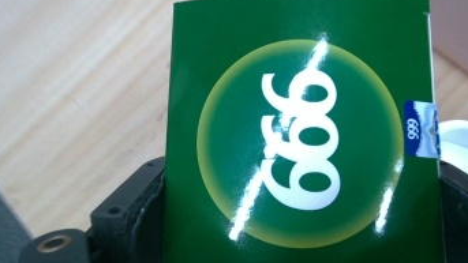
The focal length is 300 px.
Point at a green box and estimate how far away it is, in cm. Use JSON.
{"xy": [303, 228], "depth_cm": 7.7}
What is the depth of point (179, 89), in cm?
8.4
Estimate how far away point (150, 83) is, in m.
0.230
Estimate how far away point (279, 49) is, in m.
0.082
